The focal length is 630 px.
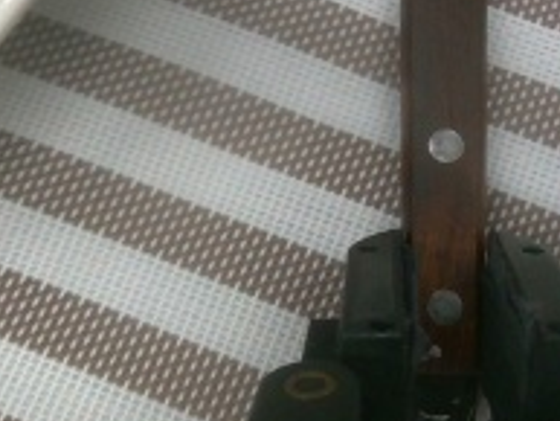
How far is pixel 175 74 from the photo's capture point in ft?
0.402

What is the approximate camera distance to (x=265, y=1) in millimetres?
123

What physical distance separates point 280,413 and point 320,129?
66 mm

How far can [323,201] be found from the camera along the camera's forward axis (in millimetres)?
114

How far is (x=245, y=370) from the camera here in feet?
0.360

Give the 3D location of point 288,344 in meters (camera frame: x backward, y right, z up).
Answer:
(-0.110, 0.002, -0.023)

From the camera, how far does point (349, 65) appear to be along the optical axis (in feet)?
0.390

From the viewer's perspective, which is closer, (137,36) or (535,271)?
(535,271)

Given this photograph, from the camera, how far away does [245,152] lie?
0.118 metres

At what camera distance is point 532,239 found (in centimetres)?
10.8

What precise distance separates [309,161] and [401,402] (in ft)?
0.187

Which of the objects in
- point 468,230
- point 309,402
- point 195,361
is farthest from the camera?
point 195,361

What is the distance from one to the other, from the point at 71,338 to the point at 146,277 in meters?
0.016

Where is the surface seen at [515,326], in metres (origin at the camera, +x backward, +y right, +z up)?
(-0.072, 0.028, -0.014)

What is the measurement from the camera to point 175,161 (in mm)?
119

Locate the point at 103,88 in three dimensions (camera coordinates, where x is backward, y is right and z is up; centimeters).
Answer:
(-12.3, -3.1, 2.2)

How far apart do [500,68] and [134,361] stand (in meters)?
0.085

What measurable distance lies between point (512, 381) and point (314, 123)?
0.203 feet

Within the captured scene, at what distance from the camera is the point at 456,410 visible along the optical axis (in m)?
0.087

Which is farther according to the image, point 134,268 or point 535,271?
point 134,268

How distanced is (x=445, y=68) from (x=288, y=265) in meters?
0.043

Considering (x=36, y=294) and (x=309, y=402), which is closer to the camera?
(x=309, y=402)

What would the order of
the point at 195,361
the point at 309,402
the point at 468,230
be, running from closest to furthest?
the point at 309,402 < the point at 468,230 < the point at 195,361
